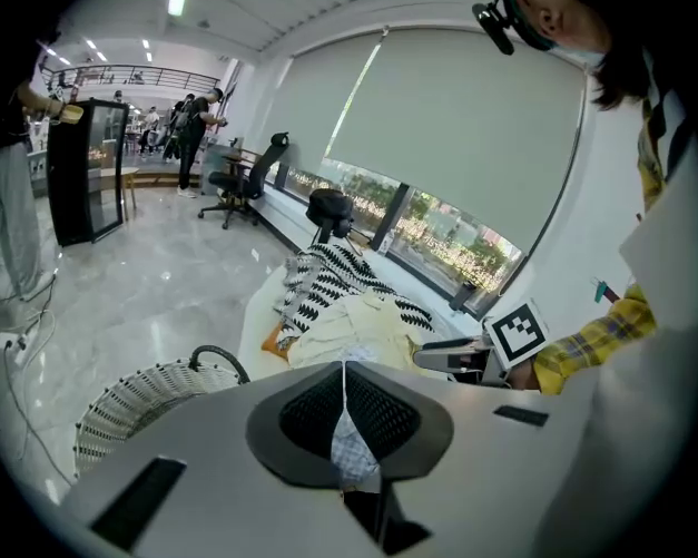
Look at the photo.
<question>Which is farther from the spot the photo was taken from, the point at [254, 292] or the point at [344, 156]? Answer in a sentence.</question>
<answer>The point at [344, 156] lies farther out.</answer>
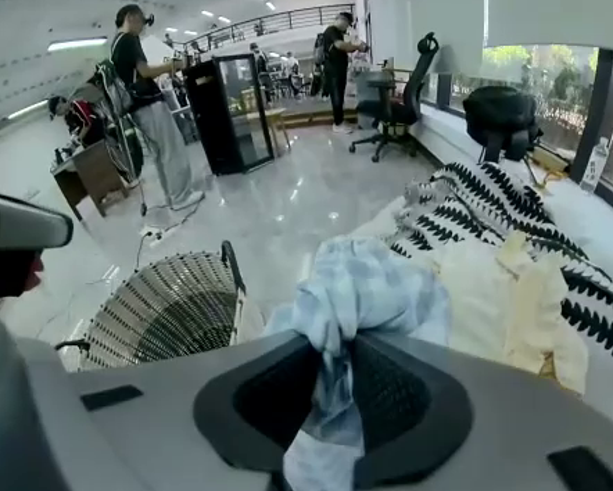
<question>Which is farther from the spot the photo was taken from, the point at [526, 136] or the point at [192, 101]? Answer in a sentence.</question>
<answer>The point at [192, 101] lies farther out.</answer>
